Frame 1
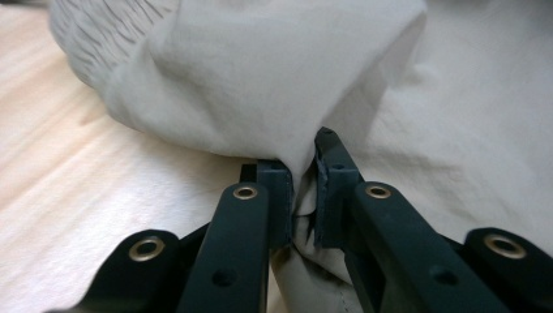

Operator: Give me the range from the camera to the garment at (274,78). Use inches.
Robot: 3.5 inches
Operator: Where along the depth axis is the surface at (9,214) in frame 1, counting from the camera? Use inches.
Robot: 4.6 inches
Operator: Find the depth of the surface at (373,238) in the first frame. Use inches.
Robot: 2.5 inches
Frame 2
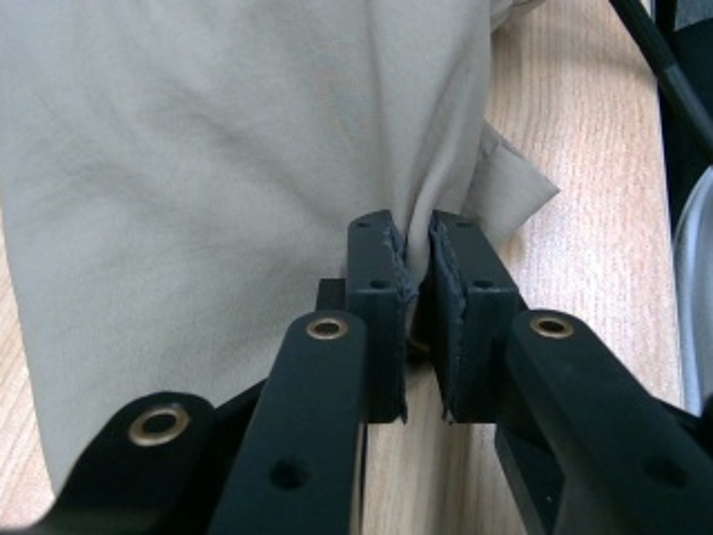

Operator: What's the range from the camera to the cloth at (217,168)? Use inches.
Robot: 4.8 inches
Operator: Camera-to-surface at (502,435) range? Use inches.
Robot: 3.0 inches
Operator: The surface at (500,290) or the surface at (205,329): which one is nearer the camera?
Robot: The surface at (500,290)
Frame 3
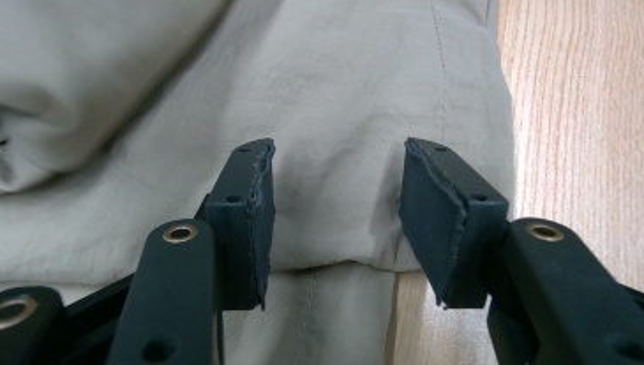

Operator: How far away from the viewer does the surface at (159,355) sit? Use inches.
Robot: 2.0 inches
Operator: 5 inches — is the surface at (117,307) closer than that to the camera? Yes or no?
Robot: Yes
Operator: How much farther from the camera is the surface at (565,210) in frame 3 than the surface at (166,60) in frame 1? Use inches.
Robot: 0.8 inches
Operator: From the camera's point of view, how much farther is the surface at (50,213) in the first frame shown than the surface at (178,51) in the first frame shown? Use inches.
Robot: 1.0 inches
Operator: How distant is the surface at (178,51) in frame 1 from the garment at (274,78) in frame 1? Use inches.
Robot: 1.3 inches
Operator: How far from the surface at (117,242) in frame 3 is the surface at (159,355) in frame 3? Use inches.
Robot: 2.4 inches
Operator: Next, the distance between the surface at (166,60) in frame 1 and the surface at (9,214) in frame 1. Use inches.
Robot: 3.7 inches
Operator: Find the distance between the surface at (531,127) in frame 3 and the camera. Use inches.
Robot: 4.8 inches
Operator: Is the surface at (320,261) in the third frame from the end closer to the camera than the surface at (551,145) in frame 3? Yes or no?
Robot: Yes
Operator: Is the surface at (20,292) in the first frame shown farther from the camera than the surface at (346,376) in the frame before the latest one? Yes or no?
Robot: Yes
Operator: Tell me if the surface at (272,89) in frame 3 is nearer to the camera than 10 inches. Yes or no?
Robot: Yes
